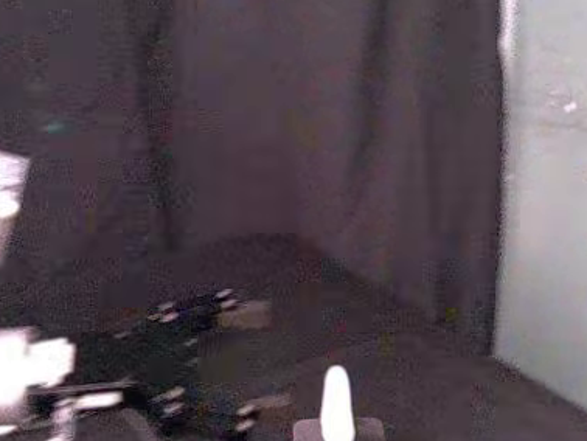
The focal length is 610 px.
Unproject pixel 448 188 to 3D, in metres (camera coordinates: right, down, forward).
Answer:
(0.228, -0.047, 0.902)

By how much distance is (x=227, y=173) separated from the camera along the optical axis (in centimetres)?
86.7

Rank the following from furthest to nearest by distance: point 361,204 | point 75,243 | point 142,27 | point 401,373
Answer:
point 361,204 → point 75,243 → point 142,27 → point 401,373

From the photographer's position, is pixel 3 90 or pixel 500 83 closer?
pixel 3 90

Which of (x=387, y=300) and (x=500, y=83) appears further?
(x=500, y=83)

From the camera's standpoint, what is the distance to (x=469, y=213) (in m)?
0.899

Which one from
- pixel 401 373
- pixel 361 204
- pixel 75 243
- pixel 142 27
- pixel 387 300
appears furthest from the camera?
pixel 361 204

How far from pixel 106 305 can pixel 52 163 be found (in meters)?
0.192

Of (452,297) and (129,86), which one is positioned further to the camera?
(452,297)

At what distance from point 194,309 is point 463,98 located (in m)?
0.575

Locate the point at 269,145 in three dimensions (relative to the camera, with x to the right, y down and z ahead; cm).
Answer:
(-3.4, -10.7, 86.9)

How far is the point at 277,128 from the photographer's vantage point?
862 millimetres

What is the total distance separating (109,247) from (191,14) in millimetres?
329

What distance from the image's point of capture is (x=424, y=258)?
3.126ft

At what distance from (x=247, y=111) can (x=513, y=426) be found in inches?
20.92

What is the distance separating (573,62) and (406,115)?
0.746 feet

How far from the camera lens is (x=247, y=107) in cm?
83.8

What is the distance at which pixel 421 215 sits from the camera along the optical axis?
0.931 metres

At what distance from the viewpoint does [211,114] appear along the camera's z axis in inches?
32.55

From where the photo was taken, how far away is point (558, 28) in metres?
0.777

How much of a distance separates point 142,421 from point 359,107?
20.80 inches

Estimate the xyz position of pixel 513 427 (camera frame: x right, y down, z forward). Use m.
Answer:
(0.173, 0.163, 0.480)

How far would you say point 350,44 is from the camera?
32.80 inches
